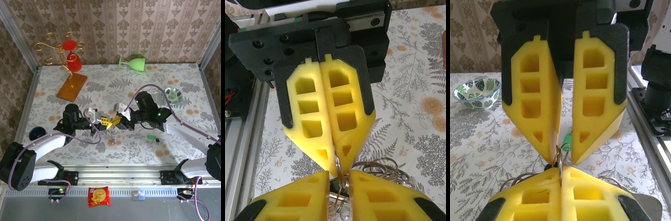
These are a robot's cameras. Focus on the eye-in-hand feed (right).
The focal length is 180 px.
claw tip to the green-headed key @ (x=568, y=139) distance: 28.2 centimeters.
